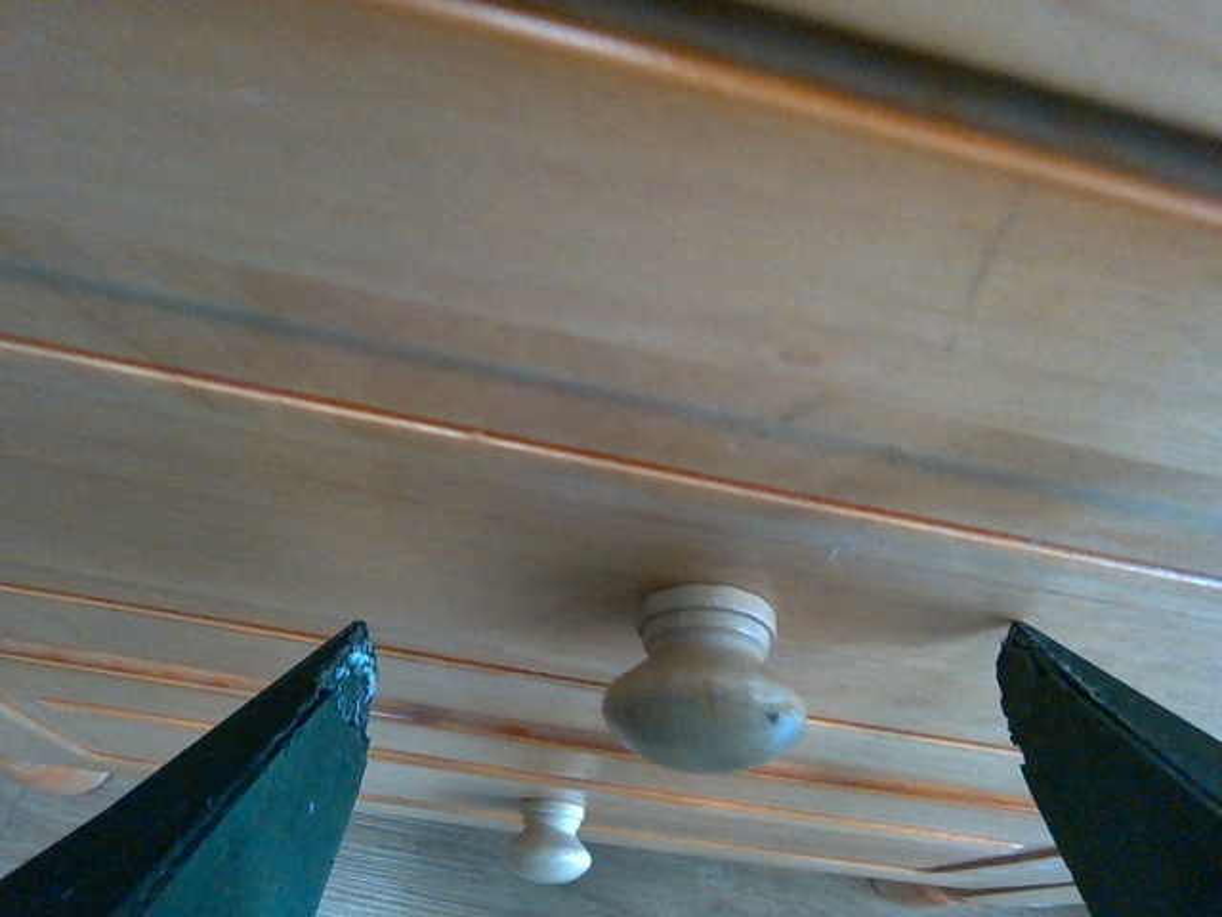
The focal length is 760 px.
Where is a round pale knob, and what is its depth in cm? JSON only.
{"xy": [697, 707], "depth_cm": 8.7}
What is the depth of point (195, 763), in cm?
6.9
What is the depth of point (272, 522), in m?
0.094
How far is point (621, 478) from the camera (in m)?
0.079
